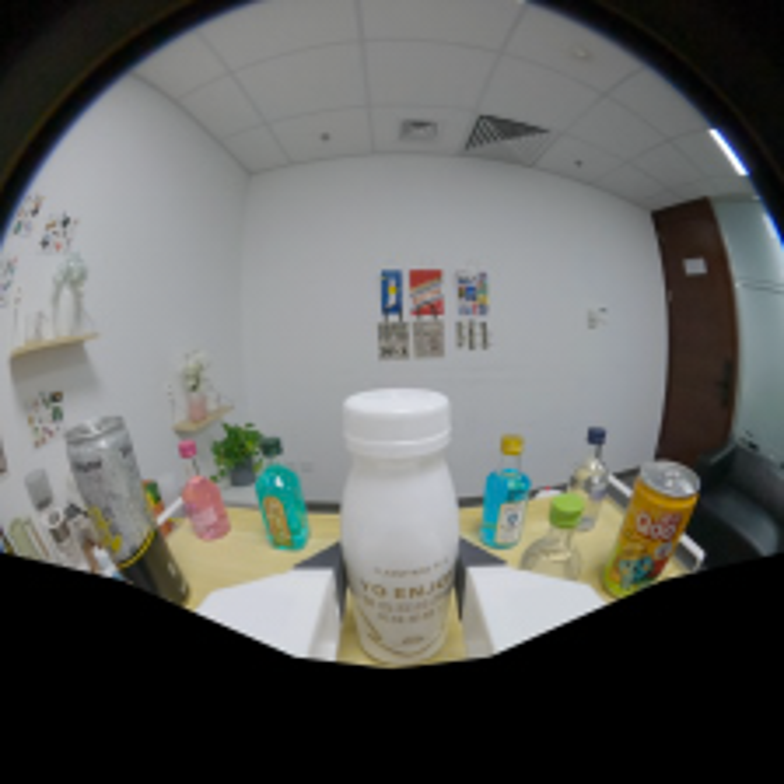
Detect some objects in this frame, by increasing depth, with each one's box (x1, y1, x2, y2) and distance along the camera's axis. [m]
1. clear bottle green cap: [550, 494, 584, 528]; 0.124 m
2. blue liquid bottle: [480, 434, 532, 550]; 0.220 m
3. clear bottle blue cap: [588, 427, 606, 444]; 0.221 m
4. teal liquid bottle: [256, 438, 308, 550]; 0.224 m
5. pink liquid bottle: [178, 441, 231, 539]; 0.230 m
6. green potted plant: [210, 424, 262, 486]; 1.282 m

